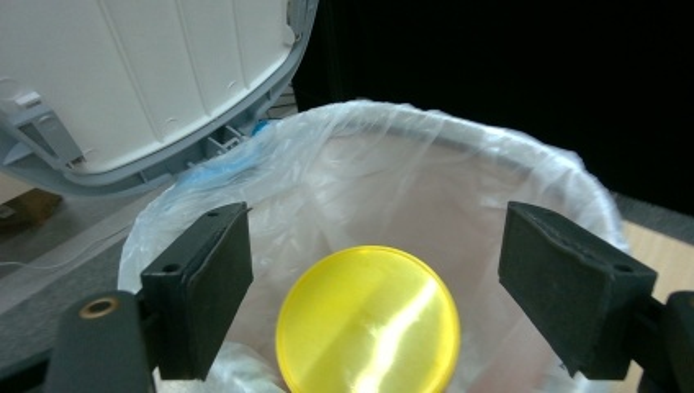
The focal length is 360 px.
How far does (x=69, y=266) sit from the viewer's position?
1.43 m

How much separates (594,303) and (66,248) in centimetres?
191.6

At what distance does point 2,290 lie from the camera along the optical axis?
137.3cm

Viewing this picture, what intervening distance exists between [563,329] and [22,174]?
0.18 metres

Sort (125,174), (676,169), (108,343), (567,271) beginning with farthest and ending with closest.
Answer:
(676,169), (125,174), (567,271), (108,343)

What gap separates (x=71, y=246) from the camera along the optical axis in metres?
1.51

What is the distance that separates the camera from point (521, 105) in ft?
2.35

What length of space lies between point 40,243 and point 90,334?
199.0cm

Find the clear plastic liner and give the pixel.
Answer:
(426, 176)

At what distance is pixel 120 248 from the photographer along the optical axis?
147.6cm

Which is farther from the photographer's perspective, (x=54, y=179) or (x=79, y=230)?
(x=79, y=230)

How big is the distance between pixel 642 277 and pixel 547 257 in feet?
0.06

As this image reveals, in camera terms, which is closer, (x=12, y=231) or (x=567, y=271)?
(x=567, y=271)

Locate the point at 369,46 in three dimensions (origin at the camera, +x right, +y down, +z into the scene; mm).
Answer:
(48, -332, 785)

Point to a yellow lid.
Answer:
(367,321)

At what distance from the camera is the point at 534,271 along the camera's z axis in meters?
0.09

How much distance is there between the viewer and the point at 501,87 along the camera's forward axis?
0.71m

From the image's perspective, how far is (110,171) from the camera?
0.526 ft

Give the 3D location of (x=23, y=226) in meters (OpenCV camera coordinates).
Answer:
(-1.503, 0.139, 1.638)
